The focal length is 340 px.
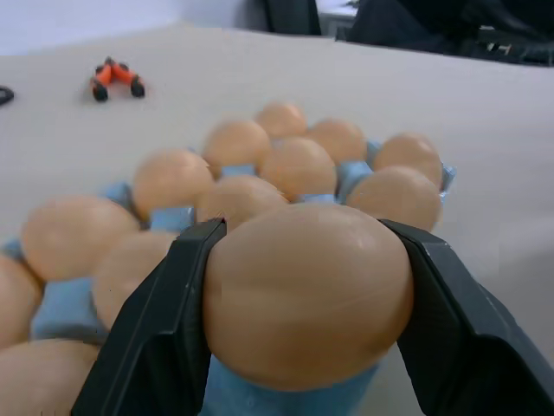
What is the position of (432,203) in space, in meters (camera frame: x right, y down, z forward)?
(0.071, -0.003, 0.155)

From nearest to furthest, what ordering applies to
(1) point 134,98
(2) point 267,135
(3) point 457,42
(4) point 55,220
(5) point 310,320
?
(5) point 310,320
(4) point 55,220
(2) point 267,135
(1) point 134,98
(3) point 457,42

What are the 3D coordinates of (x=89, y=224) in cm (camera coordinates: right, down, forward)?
(-7.3, 0.6, 13.2)

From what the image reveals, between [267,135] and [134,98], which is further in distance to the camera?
[134,98]

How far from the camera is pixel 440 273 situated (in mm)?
67

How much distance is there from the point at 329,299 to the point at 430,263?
0.023 meters

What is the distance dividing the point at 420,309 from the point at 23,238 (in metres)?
0.142

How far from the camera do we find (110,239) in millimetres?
135

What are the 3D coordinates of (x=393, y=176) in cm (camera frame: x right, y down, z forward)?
(5.4, -1.5, 15.9)

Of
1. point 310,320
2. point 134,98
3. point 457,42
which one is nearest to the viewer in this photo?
point 310,320

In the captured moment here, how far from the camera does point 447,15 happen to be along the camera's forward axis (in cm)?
82.8

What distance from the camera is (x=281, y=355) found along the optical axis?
0.215 feet

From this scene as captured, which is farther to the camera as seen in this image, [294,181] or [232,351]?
[294,181]

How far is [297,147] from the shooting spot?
0.175 meters

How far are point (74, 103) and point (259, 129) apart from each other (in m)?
0.285

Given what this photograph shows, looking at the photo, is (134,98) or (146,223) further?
(134,98)

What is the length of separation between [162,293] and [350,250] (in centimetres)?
3.8

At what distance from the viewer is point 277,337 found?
0.065m

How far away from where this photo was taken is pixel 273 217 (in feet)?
0.263

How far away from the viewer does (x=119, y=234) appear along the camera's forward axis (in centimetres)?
14.0

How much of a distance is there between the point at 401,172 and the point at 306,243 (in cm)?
10.7

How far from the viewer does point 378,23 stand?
34.16 inches
